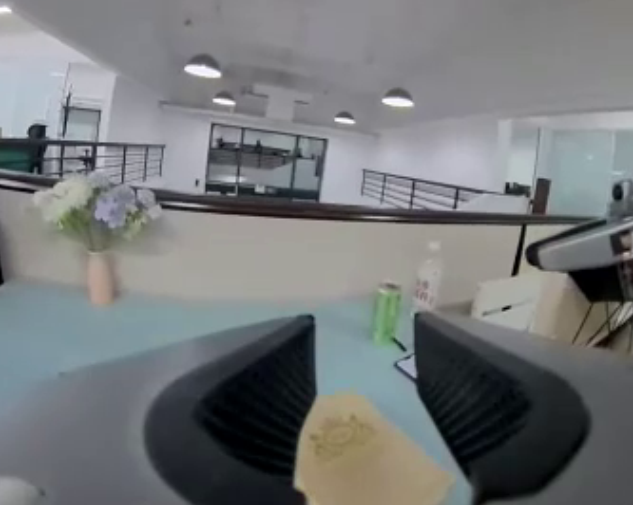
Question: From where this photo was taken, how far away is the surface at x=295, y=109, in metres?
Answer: 6.555 metres.

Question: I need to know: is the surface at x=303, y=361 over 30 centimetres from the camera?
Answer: No.

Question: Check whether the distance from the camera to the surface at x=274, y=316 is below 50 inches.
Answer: Yes.

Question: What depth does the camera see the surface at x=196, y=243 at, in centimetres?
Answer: 73.1 centimetres.

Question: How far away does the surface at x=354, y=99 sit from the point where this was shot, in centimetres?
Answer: 619.5 centimetres.

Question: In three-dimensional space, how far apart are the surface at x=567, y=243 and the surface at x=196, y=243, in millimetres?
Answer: 748 millimetres.

